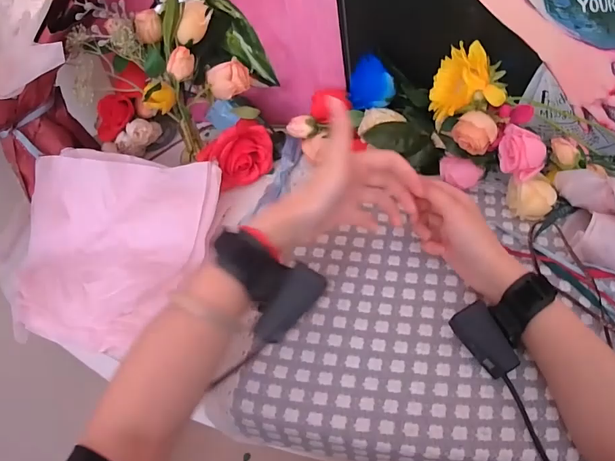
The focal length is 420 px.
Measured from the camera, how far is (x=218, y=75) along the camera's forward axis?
1.392 feet

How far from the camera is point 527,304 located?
306 millimetres

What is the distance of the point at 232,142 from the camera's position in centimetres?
50.6

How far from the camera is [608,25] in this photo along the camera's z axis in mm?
324

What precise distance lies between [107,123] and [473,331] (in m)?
0.523

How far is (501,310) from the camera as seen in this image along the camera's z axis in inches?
12.71

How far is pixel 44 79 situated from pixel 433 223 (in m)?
0.498

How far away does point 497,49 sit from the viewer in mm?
403

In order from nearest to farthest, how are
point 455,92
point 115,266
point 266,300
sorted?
point 266,300 → point 455,92 → point 115,266

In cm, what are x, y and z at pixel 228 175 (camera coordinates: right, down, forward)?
(-9.9, -6.7, 51.0)

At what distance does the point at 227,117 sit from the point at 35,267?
338 millimetres

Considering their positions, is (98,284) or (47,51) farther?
(98,284)

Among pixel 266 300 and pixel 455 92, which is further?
pixel 455 92

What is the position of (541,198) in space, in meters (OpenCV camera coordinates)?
(0.251, -0.032, 0.397)

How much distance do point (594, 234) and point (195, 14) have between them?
49.3 centimetres

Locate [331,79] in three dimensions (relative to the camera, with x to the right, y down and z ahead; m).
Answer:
(0.028, -0.194, 0.509)

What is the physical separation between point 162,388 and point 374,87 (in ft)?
1.247

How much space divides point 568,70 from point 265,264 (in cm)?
40.0

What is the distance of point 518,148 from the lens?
384 millimetres

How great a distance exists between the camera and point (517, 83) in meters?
0.427

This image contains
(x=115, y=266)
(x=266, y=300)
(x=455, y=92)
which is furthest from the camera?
(x=115, y=266)

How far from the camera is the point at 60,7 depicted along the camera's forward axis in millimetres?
373
